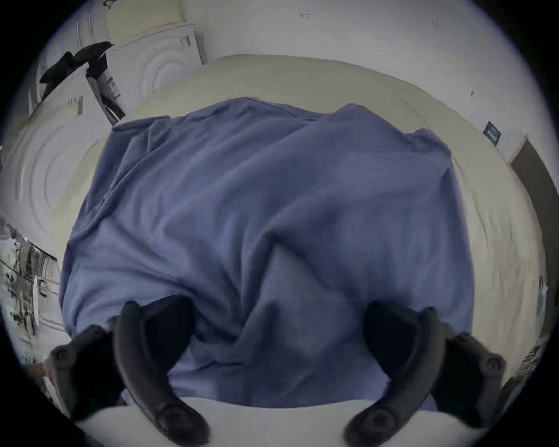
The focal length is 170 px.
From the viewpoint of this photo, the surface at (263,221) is 15.3cm away.
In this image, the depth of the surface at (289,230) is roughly 14.5cm.
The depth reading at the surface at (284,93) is 20.6cm.
